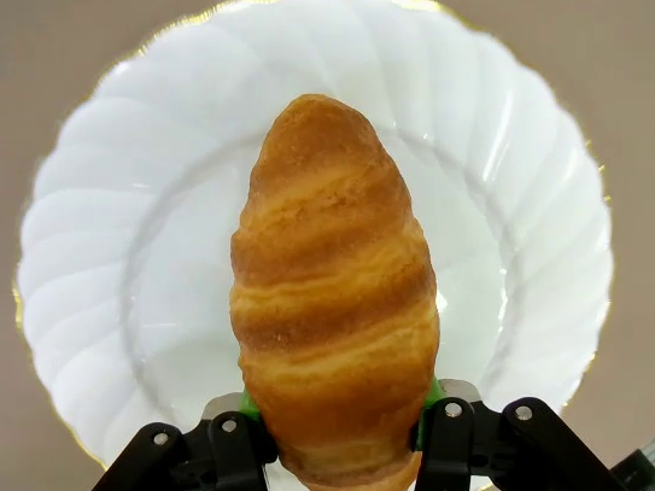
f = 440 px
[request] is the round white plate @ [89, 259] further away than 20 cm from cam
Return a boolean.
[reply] False
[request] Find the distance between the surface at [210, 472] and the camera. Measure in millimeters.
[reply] Roughly 95 mm
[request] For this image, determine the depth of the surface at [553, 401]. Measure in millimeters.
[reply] Roughly 166 mm
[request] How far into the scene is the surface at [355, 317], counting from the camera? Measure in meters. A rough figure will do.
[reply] Roughly 0.10 m
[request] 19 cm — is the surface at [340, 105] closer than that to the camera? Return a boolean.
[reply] True
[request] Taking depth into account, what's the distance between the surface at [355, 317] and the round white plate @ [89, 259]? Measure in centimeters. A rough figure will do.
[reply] Roughly 9 cm
